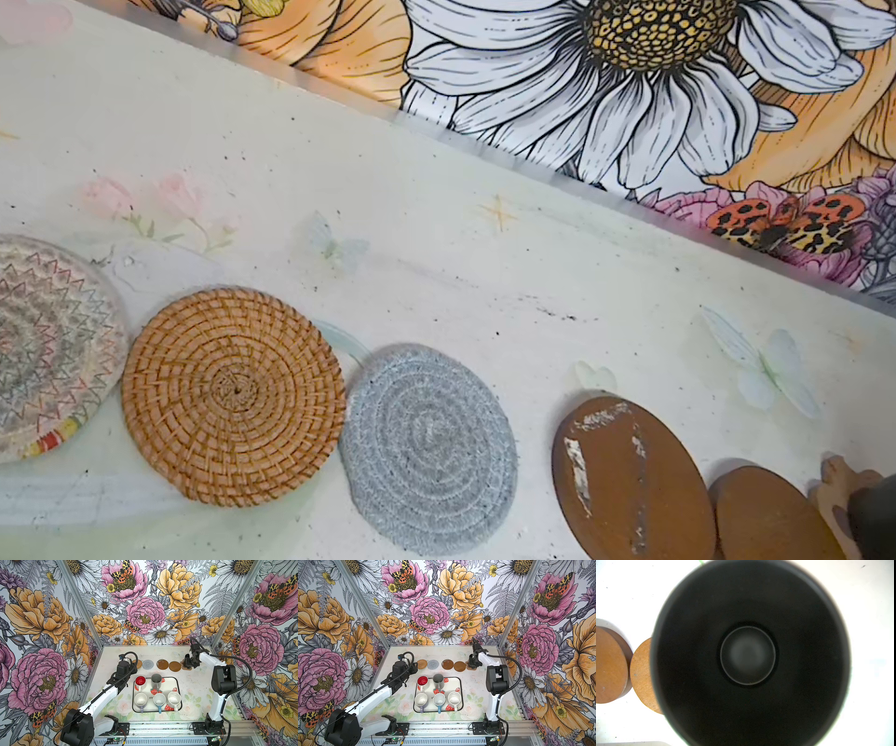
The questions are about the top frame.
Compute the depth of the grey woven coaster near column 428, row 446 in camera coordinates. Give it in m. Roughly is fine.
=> 0.33 m
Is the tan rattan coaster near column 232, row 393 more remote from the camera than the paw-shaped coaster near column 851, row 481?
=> Nope
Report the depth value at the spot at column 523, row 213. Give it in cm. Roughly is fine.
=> 50 cm
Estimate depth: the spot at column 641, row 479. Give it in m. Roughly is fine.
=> 0.39 m
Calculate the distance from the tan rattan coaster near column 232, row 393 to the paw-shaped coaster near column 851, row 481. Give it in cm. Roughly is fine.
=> 46 cm
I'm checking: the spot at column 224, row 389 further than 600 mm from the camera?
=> Nope
